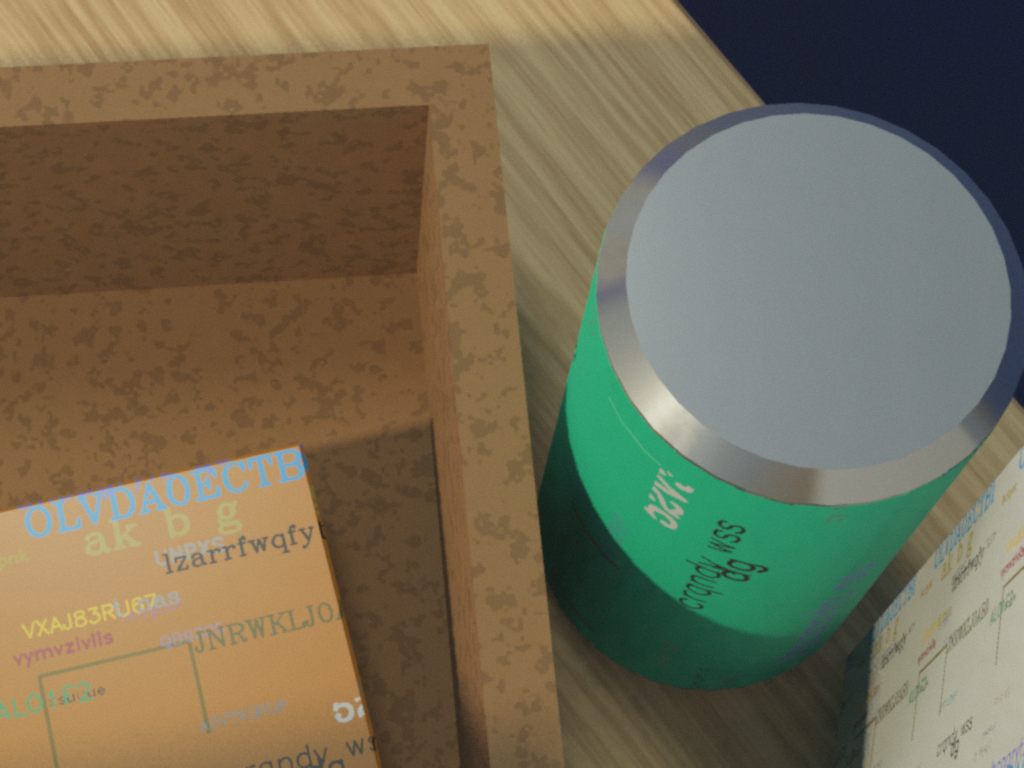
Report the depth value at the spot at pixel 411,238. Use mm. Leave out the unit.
442
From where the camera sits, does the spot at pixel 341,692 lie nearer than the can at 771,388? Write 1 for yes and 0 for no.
0
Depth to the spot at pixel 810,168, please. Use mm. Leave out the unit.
338
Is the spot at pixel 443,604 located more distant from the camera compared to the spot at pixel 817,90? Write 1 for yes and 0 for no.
0
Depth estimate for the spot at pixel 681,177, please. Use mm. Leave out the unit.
336
